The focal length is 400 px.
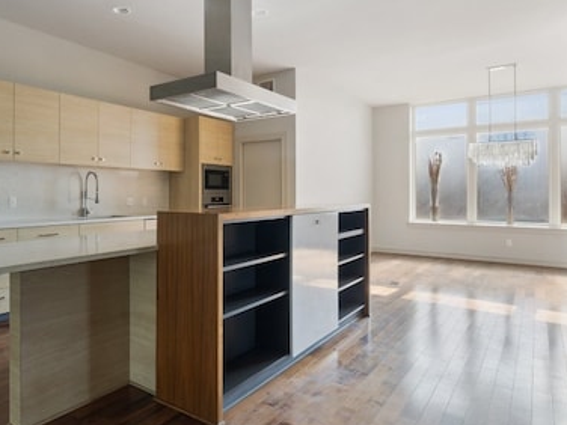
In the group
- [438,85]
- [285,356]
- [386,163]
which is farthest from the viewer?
[386,163]

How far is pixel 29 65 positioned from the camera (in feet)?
12.5

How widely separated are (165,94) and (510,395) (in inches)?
116

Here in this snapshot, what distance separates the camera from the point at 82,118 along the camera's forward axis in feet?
13.2

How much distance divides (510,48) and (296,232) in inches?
159

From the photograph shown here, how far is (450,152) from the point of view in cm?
790

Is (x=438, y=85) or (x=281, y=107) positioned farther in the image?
(x=438, y=85)

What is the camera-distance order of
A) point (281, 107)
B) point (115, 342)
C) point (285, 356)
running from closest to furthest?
point (115, 342)
point (285, 356)
point (281, 107)

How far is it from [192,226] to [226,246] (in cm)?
60

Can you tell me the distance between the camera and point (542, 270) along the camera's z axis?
6793 mm

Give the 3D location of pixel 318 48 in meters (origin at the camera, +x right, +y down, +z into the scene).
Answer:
(0.39, -1.96, 4.84)

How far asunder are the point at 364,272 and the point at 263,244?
1.48 m

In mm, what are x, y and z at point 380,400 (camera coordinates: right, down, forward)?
(539, 1088, 2480)

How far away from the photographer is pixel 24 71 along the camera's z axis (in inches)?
149

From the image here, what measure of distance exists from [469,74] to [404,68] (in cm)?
110

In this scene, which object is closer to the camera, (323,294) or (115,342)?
(115,342)

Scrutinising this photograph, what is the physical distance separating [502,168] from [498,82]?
147 cm

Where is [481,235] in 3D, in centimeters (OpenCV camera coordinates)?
(334, 39, 757)

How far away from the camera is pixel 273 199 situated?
19.3 ft

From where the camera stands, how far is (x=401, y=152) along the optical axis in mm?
8183

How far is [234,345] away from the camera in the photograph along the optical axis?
2.79 meters

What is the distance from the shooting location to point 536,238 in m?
7.18

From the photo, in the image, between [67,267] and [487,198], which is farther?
[487,198]
